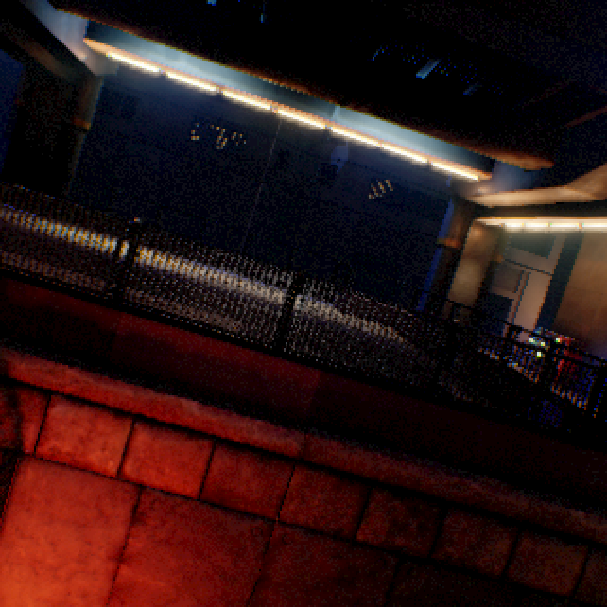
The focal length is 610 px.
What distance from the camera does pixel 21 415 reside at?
8486mm

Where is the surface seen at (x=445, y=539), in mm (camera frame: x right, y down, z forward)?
(2139, 3573, 9349)

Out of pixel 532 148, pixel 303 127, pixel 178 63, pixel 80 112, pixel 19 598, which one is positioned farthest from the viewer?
pixel 303 127

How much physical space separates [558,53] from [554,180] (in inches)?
183

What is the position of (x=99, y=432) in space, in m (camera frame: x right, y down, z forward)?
(-2.93, 1.82, 8.63)

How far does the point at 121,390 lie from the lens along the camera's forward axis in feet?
27.6

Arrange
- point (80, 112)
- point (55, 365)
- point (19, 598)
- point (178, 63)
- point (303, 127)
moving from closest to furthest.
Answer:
point (55, 365), point (19, 598), point (178, 63), point (80, 112), point (303, 127)

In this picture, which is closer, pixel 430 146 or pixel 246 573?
pixel 246 573

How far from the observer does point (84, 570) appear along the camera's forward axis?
8.94 metres

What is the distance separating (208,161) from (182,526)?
3387 centimetres

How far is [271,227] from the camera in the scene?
141ft

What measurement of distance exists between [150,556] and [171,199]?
33582mm

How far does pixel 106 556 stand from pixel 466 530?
5385 millimetres

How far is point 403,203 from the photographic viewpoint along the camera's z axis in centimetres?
4170

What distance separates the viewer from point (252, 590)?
9228 millimetres

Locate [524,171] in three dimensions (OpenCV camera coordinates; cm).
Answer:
(827, -501, 2277)

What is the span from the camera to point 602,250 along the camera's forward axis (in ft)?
92.0

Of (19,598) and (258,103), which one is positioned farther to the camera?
(258,103)

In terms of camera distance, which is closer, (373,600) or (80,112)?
(373,600)

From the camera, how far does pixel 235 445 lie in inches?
348

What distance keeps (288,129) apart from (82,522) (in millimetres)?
35463

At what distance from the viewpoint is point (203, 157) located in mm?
39914

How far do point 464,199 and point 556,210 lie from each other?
861 cm
